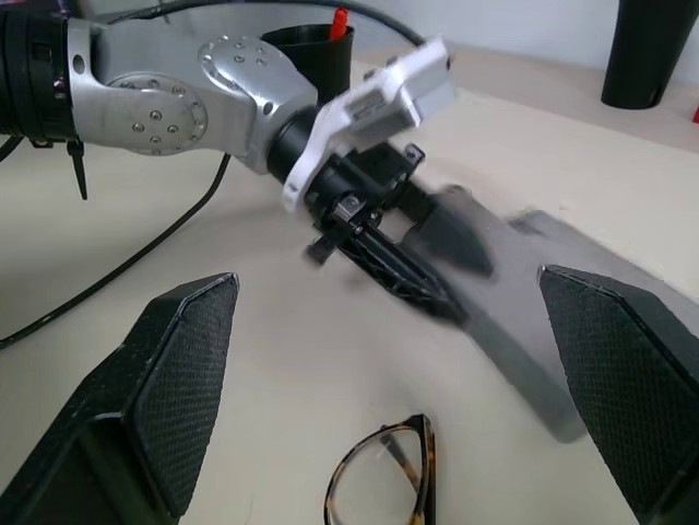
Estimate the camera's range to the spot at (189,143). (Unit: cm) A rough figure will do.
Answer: about 23 cm
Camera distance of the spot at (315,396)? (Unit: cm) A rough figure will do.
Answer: about 22 cm
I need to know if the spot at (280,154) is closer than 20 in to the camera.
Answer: yes
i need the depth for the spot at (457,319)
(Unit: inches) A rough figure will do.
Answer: about 10 in
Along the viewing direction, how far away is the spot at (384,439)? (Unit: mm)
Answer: about 198 mm
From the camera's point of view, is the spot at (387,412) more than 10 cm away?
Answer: yes
